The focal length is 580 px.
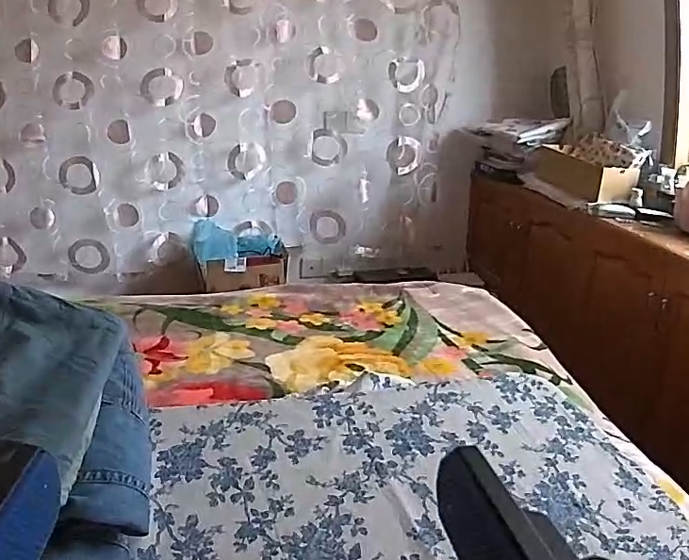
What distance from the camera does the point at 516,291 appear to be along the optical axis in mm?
2162

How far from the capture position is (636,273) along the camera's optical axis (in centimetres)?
159.4

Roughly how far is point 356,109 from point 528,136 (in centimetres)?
65.9

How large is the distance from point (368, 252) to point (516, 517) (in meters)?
2.25

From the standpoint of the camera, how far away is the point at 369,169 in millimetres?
2252

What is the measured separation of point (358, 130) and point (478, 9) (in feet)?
2.44

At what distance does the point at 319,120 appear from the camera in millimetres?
2139

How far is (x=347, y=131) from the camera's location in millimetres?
2183

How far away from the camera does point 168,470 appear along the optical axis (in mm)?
470

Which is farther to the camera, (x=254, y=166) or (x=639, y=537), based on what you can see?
(x=254, y=166)

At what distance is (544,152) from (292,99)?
946 millimetres

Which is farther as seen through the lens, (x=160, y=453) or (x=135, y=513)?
(x=160, y=453)

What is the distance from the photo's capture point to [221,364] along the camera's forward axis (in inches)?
46.57

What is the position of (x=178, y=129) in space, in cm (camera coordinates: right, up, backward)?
(-58.4, 54.8, -199.0)

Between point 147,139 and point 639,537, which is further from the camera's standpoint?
point 147,139

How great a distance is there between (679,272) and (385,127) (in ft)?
4.05

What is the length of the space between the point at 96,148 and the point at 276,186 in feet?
2.24

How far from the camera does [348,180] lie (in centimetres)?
224.1

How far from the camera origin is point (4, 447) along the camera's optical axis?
29.8cm

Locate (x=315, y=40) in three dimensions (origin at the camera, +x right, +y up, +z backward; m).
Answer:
(-0.084, 0.890, -2.037)

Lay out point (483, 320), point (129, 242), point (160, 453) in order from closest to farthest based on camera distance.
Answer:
point (160, 453) → point (483, 320) → point (129, 242)

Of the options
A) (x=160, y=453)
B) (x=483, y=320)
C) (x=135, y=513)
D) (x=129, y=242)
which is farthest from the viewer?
(x=129, y=242)

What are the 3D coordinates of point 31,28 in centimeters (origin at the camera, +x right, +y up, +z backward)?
(-105.9, 90.9, -169.5)
